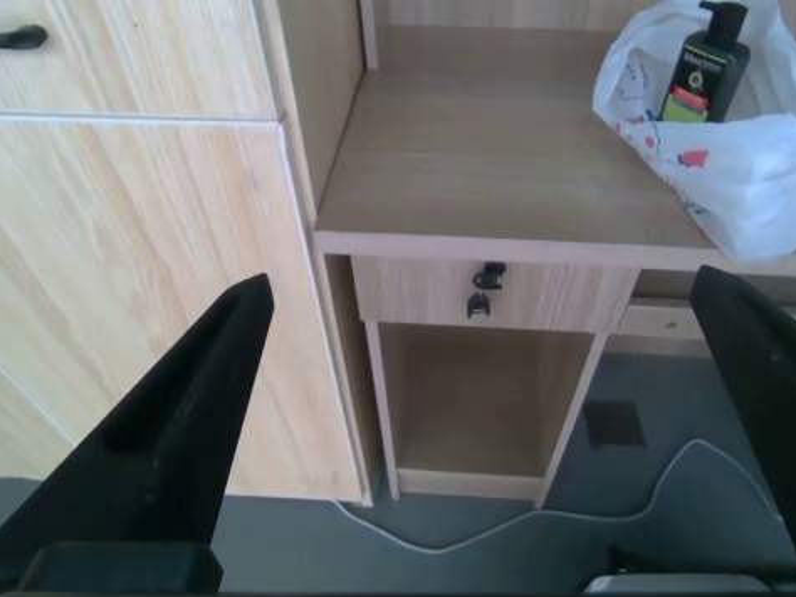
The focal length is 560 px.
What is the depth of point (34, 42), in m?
0.386
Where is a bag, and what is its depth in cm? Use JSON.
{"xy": [743, 167], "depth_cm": 45.2}
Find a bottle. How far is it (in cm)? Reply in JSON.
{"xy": [714, 58], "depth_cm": 55.6}
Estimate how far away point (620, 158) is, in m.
0.589
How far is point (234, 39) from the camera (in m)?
0.384
